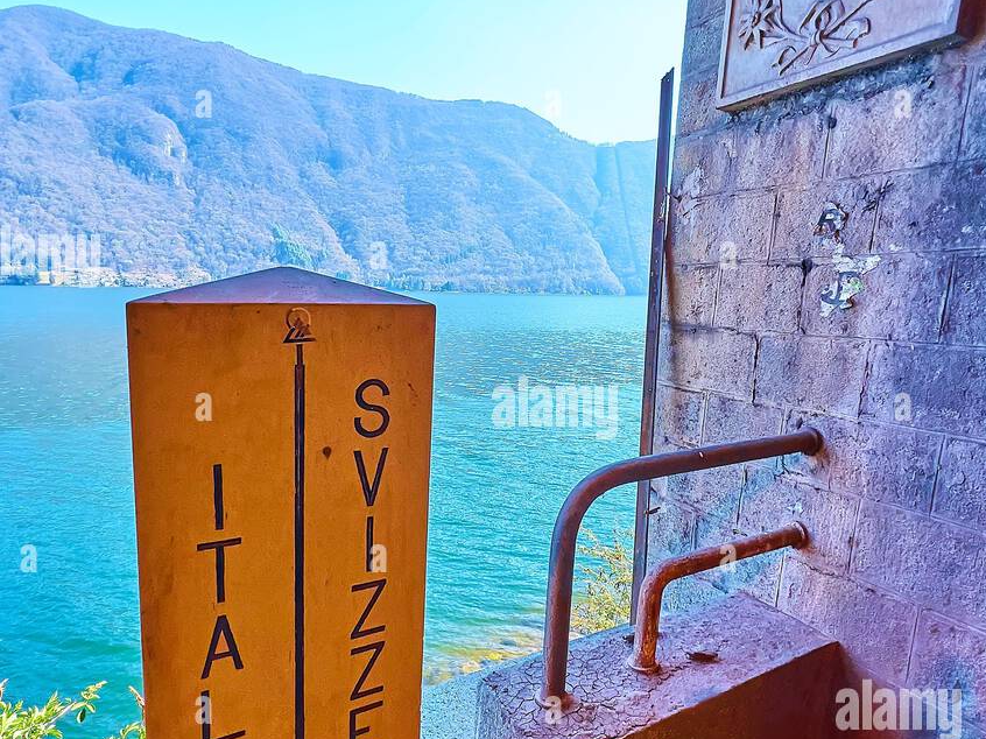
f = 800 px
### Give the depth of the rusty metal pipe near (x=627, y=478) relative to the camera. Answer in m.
1.28

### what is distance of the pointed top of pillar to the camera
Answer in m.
0.86

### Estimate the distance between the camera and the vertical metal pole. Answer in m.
1.98

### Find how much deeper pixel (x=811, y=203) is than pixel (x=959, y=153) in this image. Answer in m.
0.26

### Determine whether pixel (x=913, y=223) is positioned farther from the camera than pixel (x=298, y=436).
yes

